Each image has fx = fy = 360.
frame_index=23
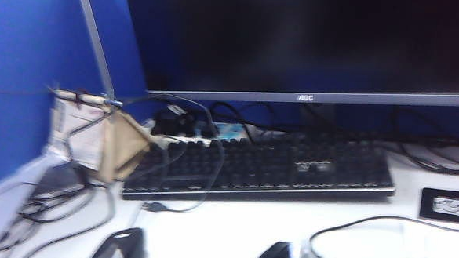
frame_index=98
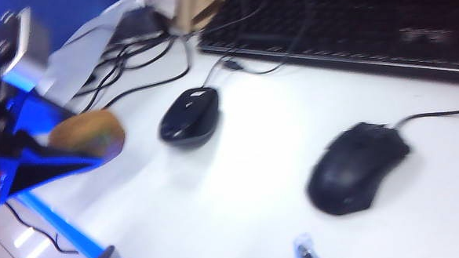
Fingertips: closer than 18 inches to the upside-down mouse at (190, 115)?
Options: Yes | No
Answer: Yes
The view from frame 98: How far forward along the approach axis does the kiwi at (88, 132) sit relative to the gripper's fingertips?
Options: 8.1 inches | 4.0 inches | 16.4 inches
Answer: 8.1 inches
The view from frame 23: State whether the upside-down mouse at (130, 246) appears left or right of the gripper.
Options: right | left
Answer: left
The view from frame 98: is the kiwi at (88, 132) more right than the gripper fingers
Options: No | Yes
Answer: No
